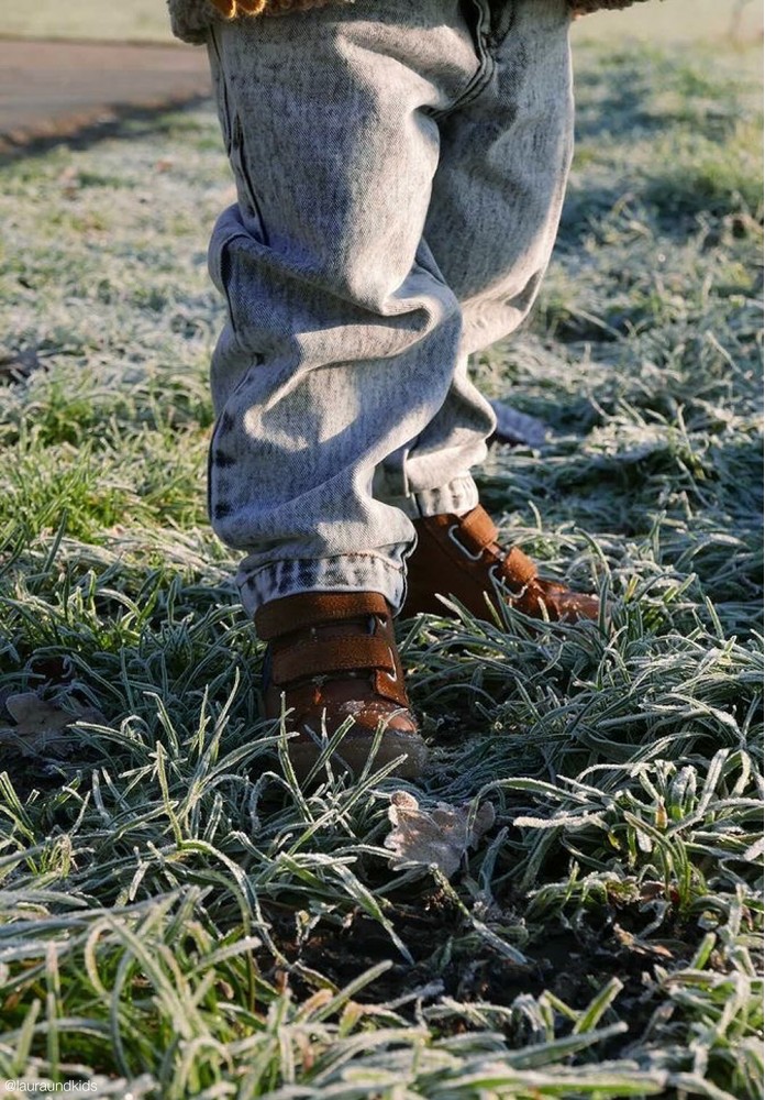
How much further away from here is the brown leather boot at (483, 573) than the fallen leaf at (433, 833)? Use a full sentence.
The extra depth of the brown leather boot at (483, 573) over the fallen leaf at (433, 833) is 24.4 cm.

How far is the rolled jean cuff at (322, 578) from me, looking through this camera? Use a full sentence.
In camera coordinates, the rolled jean cuff at (322, 578) has a depth of 116.7 cm.

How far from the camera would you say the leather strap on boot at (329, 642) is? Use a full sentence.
Looking through the camera, the leather strap on boot at (329, 642) is about 116.4 cm away.

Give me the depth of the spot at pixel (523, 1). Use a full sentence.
Seen from the camera, the spot at pixel (523, 1) lies at a depth of 117.2 cm.

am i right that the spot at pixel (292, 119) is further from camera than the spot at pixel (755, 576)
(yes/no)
No

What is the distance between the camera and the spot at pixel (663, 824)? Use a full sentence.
The spot at pixel (663, 824) is at a depth of 105.7 cm.

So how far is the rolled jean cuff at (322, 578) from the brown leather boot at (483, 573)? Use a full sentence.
The Euclidean distance from the rolled jean cuff at (322, 578) to the brown leather boot at (483, 573) measures 19.3 cm.

